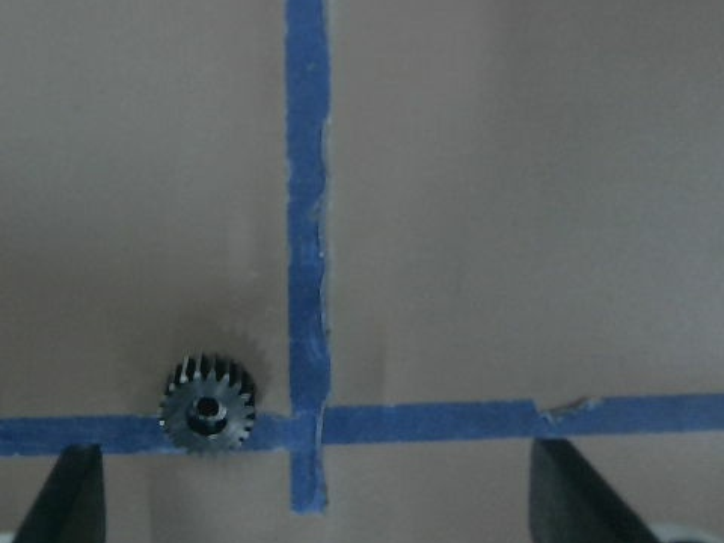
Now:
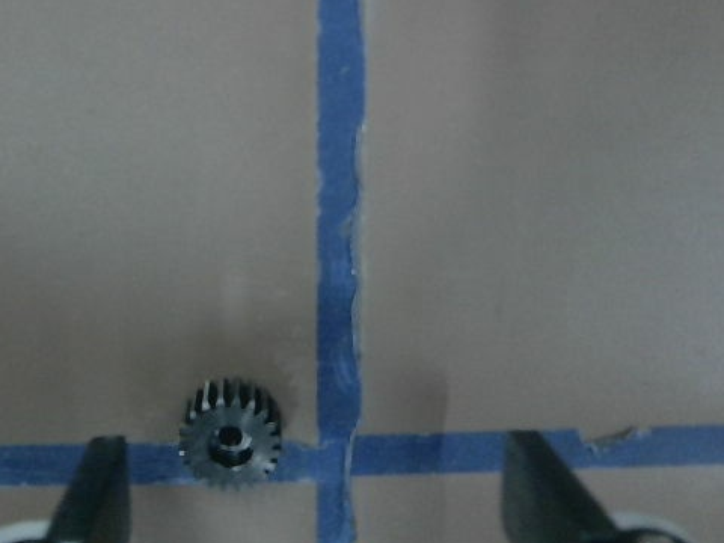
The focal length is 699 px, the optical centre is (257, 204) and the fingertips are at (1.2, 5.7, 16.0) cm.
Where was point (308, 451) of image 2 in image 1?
[282, 421]
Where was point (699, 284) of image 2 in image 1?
[644, 263]
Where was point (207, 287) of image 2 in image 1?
[185, 269]
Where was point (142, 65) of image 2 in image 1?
[122, 64]
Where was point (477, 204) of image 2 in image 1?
[435, 191]
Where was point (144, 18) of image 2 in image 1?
[123, 21]
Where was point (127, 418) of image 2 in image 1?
[112, 393]
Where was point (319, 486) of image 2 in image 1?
[292, 454]
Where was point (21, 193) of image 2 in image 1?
[12, 183]
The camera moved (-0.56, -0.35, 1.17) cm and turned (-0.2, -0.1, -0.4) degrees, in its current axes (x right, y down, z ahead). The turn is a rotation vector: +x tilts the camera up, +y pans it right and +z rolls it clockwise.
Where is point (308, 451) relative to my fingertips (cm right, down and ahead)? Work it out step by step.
In image 1: (282, 421)
Lens distortion: small
Without the rotation = (282, 421) rotated by (0.2, 0.1, 0.4) degrees = (282, 419)
Shift in y = 419 - 451 = -32 px
Pixels from centre = 419 - 204 = 215 px
Depth = (focal length × move down - pixels from centre × move ahead) / shift = (699 × (-0.35) - 215 × 1.17) / (-32) = (-244.65 - 251.55) / (-32) = -496.2 / (-32) = 15.5 cm
Right of the camera = (x - centre x) × depth / focal length = (308 - 257) × 15.5 / 699 = 1.1 cm
Down from the camera = (y - centre y) × depth / focal length = (451 - 204) × 15.5 / 699 = 5.5 cm
Offset = (right, down, depth) - fingertips = (1.1, 5.5, 15.5) - (1.2, 5.7, 16.0) = (-0.1, -0.2, -0.5) cm
Would the fingertips close on that exact spot? yes
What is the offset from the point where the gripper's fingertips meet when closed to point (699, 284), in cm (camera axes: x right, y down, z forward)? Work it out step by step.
In image 1: (644, 263)
Lens distortion: small
Without the rotation = (644, 263) rotated by (0.2, 0.1, 0.4) degrees = (645, 263)
Shift in x = 645 - 699 = -54 px
Pixels from centre = 645 - 257 = 388 px
Depth = (focal length × move right - pixels from centre × move ahead) / shift = (699 × (-0.56) - 388 × 1.17) / (-54) = (-391.44 - 453.96) / (-54) = -845.4 / (-54) = 15.7 cm
Right of the camera = (x - centre x) × depth / focal length = (699 - 257) × 15.7 / 699 = 9.9 cm
Down from the camera = (y - centre y) × depth / focal length = (284 - 204) × 15.7 / 699 = 1.8 cm
Offset = (right, down, depth) - fingertips = (9.9, 1.8, 15.7) - (1.2, 5.7, 16.0) = (8.7, -3.9, -0.3) cm
Would the fingertips close on that exact spot? no
